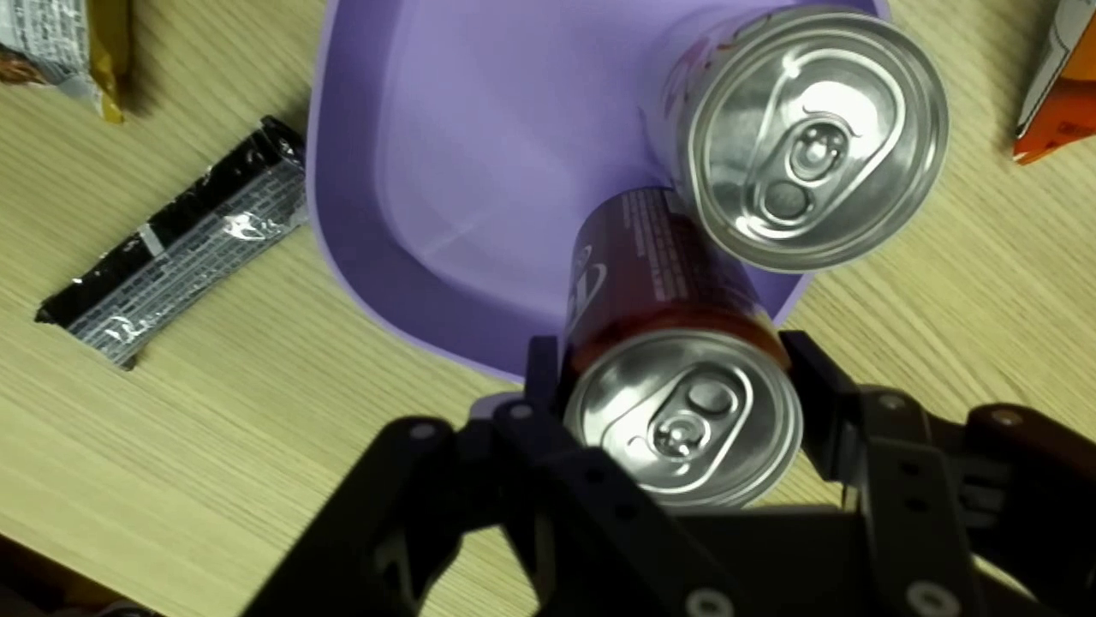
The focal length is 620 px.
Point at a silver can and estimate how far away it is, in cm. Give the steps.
Pixel: (682, 404)
Endpoints: (612, 348), (778, 479)
Apparent size = √((778 - 612)² + (479 - 348)²) = 211 px
Physical size ≈ 4.9 cm
Distance = focal length · physical size / apparent size = 620 · 4.9 / 211 = 14.4 cm
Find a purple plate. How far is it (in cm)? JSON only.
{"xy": [477, 144], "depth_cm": 24.2}
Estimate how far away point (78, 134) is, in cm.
25.2
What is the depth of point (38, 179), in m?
0.261
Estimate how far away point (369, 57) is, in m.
0.223
